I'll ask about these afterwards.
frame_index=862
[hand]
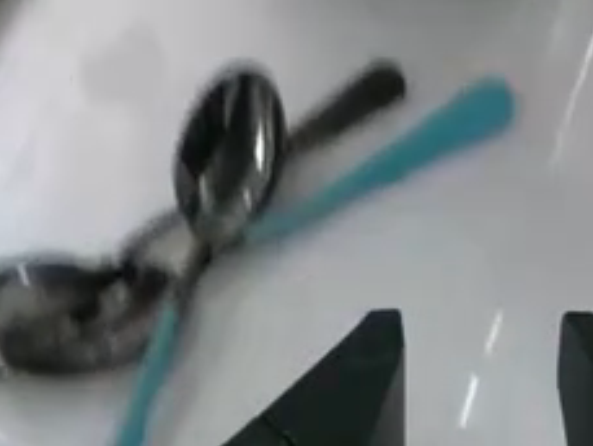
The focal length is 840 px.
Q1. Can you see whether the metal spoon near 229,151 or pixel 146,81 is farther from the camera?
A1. Pixel 146,81

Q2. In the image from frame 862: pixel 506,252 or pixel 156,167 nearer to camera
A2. Pixel 506,252

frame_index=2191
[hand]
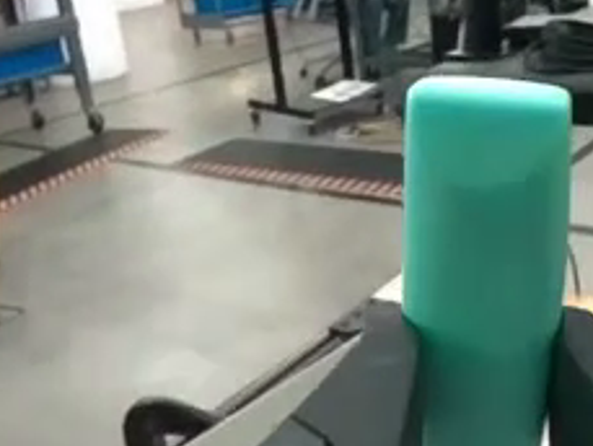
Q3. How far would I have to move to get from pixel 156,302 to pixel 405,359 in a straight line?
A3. 286.3 cm

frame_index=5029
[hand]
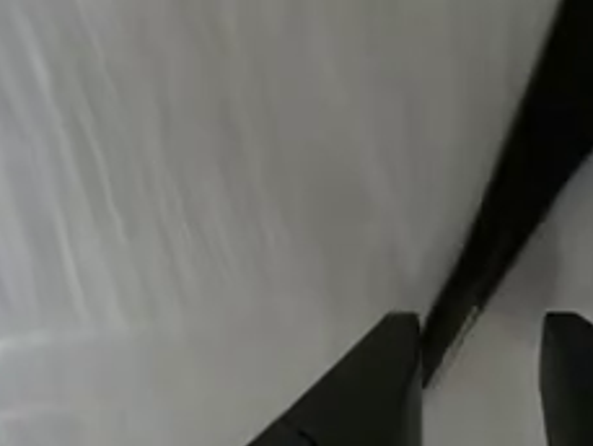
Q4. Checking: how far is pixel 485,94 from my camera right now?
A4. 9.8 cm

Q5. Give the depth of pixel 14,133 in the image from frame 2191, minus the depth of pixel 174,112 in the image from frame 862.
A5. 480.8 cm

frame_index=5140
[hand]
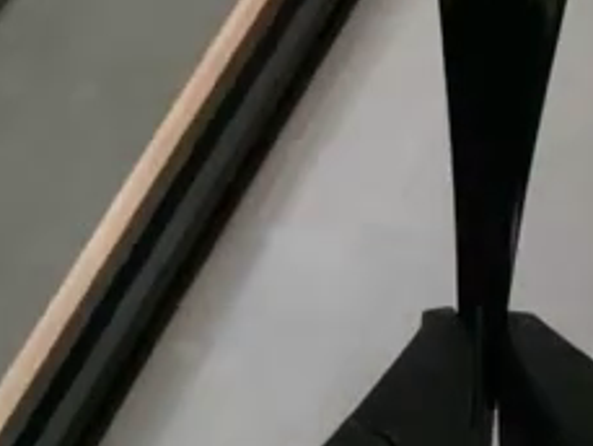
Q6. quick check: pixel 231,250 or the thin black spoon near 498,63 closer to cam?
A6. The thin black spoon near 498,63

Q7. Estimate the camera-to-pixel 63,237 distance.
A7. 133.4 cm

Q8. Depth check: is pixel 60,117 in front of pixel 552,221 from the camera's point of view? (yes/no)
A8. No

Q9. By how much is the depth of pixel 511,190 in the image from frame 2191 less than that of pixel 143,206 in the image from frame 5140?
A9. 17.9 cm

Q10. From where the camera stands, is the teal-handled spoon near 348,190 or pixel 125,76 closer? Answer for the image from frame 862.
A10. The teal-handled spoon near 348,190

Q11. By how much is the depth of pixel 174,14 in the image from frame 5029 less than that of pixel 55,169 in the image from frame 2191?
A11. 438.3 cm

